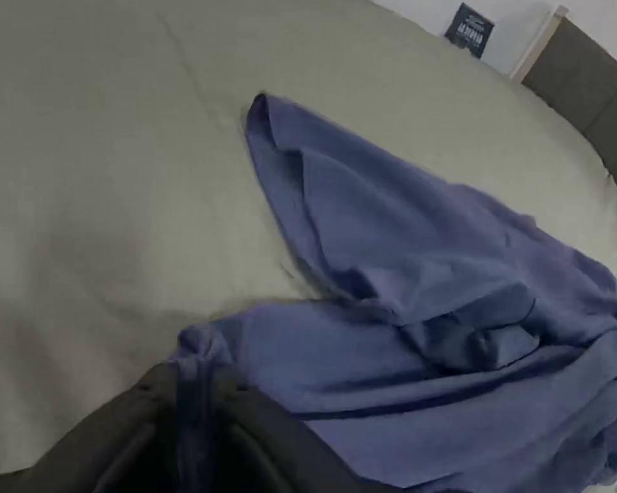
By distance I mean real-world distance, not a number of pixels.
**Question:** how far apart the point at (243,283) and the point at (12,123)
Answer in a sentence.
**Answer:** The point at (243,283) and the point at (12,123) are 16.3 cm apart.

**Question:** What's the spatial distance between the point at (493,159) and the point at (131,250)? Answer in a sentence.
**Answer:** The vector from the point at (493,159) to the point at (131,250) has a length of 45.2 cm.

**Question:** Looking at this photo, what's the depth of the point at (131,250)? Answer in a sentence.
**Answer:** The point at (131,250) appears at a camera distance of 15.1 cm.

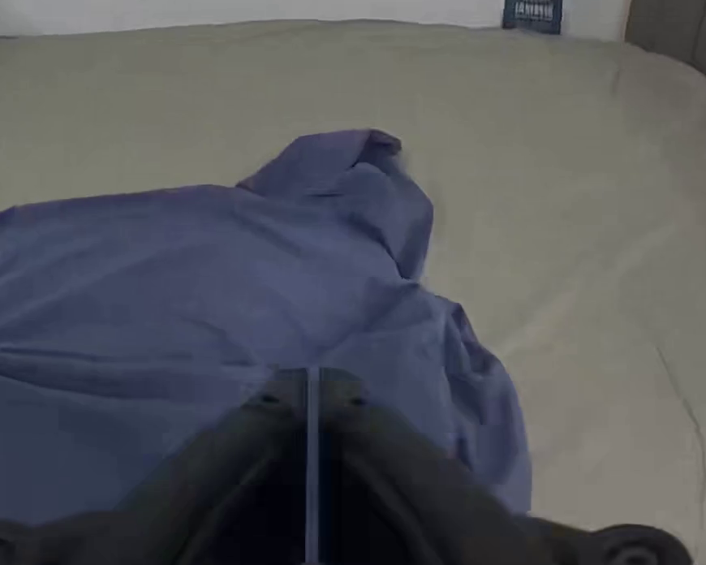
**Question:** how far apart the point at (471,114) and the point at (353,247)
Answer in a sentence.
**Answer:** The point at (471,114) and the point at (353,247) are 36.2 cm apart.

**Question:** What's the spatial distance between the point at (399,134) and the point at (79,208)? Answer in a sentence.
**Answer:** The vector from the point at (399,134) to the point at (79,208) has a length of 40.7 cm.

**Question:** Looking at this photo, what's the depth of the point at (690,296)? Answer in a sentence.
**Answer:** The point at (690,296) appears at a camera distance of 38.8 cm.

